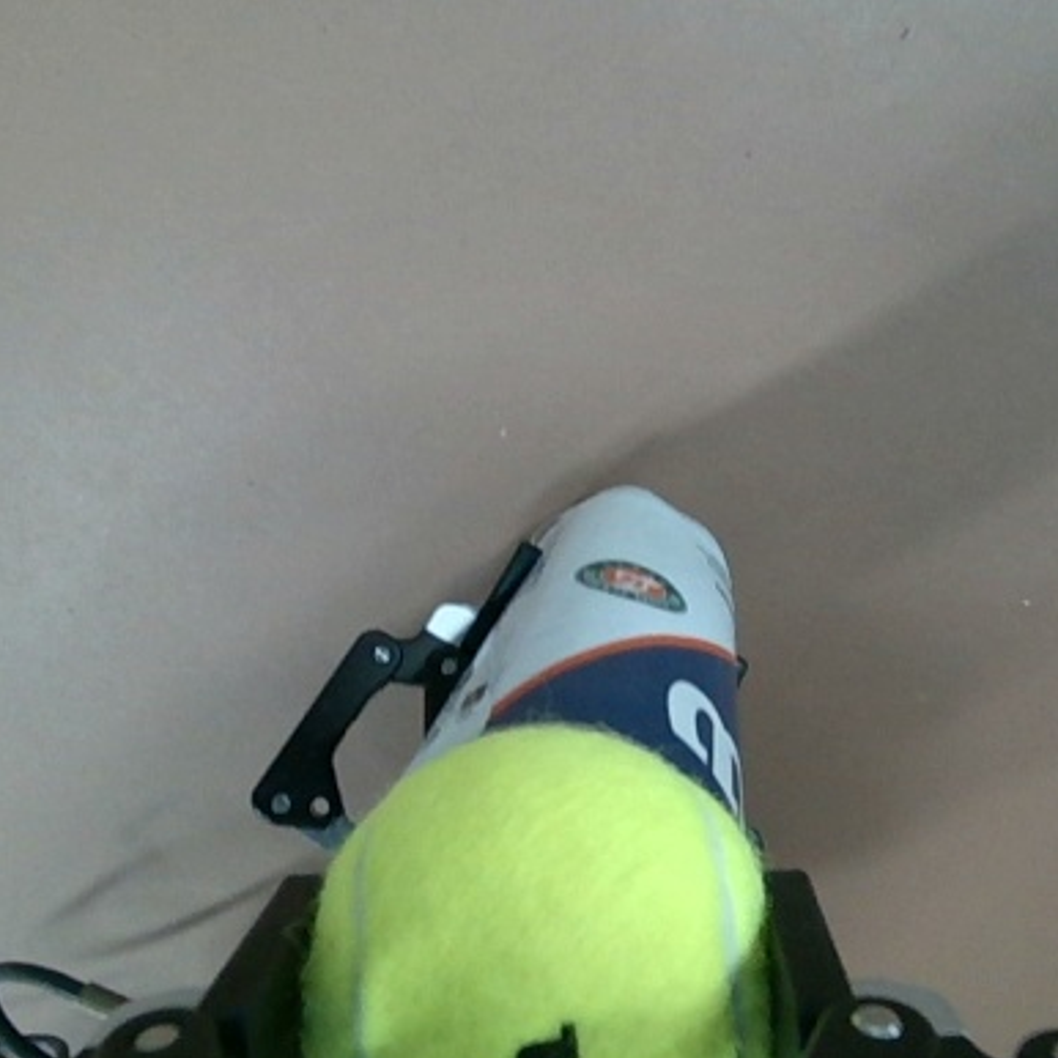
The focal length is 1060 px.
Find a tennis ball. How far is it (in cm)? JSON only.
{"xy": [538, 1001], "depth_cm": 11.9}
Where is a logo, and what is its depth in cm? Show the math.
Position in the image: (623, 579)
Opposite edges: (584, 568), (681, 597)
Size in pixels = sqrt((681 - 584)^2 + (597 - 568)^2) = 101 px
Physical size ≈ 2.7 cm
Distance from the camera = focal length * physical size / size in pixels = 1060 * 2.7 / 101 = 28.3 cm
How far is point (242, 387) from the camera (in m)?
0.377
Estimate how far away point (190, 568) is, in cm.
40.0
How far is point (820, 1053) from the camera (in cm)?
10.7
